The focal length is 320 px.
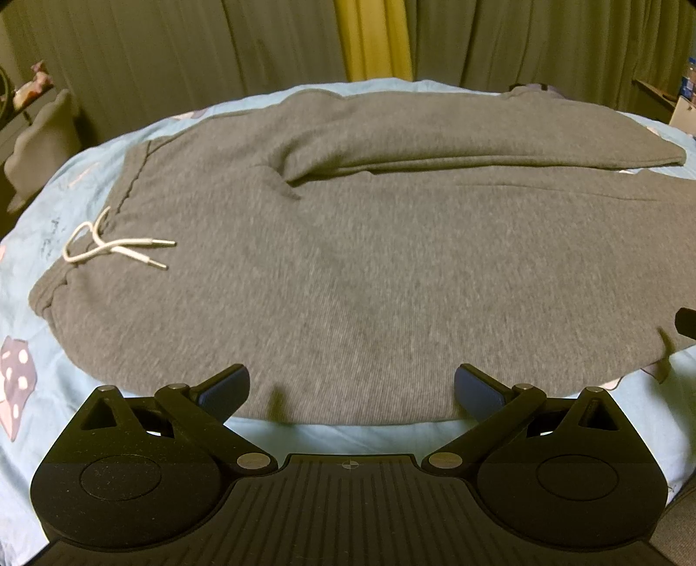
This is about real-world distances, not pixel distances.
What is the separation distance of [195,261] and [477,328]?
21.3 cm

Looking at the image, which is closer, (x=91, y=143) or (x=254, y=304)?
(x=254, y=304)

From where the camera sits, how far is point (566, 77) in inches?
38.63

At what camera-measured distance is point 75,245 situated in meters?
0.276

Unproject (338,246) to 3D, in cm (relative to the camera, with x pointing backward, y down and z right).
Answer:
(-23.7, -3.1, -1.0)

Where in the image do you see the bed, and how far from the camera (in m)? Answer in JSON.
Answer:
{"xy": [348, 438], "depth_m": 0.159}

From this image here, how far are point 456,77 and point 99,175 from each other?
1.291 meters

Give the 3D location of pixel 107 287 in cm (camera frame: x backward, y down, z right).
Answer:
(-22.6, -0.1, -21.2)

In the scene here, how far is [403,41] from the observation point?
92.9cm

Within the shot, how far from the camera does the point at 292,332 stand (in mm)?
195

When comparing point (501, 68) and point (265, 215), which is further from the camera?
point (501, 68)

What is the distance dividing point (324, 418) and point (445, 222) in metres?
0.170

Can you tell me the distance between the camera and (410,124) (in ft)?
1.062

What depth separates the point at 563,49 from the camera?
2.891 ft

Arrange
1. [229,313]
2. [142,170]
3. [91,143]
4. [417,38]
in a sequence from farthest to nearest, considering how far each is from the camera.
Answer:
[91,143], [417,38], [142,170], [229,313]

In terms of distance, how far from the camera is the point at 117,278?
0.761ft

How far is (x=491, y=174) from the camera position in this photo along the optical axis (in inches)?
10.72
